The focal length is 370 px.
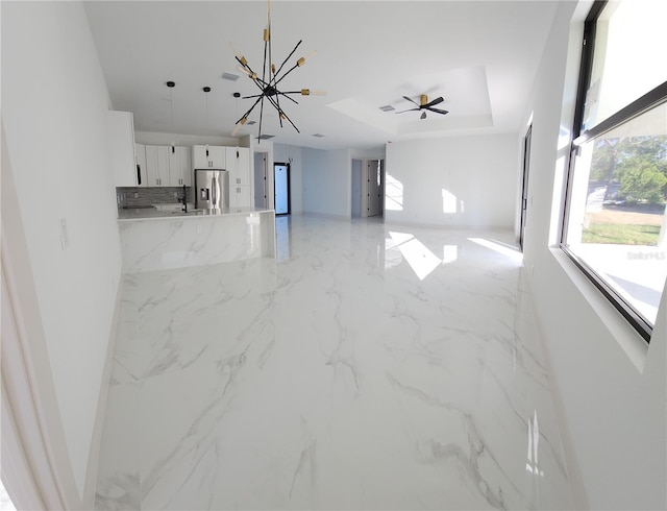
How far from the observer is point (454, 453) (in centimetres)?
178

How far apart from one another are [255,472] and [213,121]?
7.75 metres

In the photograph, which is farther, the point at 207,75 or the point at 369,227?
the point at 369,227

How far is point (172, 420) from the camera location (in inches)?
80.3

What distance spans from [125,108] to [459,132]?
7.57 meters

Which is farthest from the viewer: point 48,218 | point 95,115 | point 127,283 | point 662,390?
point 127,283

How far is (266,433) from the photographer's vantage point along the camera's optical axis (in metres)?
1.93

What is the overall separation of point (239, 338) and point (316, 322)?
725 millimetres

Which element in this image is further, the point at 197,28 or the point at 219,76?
the point at 219,76

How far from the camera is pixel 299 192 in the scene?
14.7m

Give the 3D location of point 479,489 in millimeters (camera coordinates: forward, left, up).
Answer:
(1573, -620, -990)

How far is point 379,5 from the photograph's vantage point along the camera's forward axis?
3.22 metres

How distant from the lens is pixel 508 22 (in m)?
3.57

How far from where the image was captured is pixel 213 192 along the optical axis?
8.93 metres

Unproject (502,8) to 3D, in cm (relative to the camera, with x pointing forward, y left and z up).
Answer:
(331, -151, 219)

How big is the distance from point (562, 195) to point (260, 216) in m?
4.47

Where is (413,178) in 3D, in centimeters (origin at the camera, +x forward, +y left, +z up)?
(1129, -242, 233)

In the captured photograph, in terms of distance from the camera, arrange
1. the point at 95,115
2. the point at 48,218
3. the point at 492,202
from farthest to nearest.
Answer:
the point at 492,202
the point at 95,115
the point at 48,218

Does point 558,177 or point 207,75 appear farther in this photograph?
point 207,75

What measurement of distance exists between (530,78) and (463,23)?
2.19 metres

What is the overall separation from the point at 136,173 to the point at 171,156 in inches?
163

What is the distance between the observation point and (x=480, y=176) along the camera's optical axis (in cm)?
1016

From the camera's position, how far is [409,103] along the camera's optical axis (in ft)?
25.1
